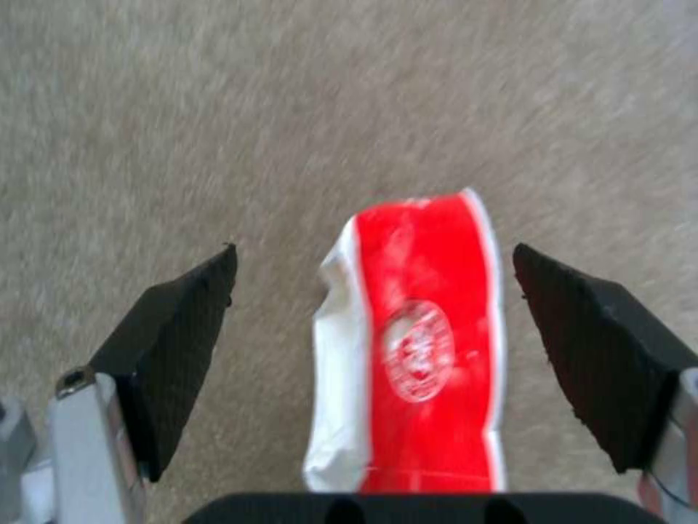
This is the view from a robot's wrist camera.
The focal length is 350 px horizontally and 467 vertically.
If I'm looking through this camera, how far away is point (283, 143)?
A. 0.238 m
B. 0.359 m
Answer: A
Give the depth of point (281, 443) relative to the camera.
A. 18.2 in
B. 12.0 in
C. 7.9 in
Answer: C
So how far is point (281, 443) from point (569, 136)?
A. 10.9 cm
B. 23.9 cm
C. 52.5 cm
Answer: B
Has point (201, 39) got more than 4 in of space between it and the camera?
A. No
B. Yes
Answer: B
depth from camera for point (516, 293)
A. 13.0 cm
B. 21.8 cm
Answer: B
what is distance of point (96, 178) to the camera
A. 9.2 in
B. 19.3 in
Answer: A
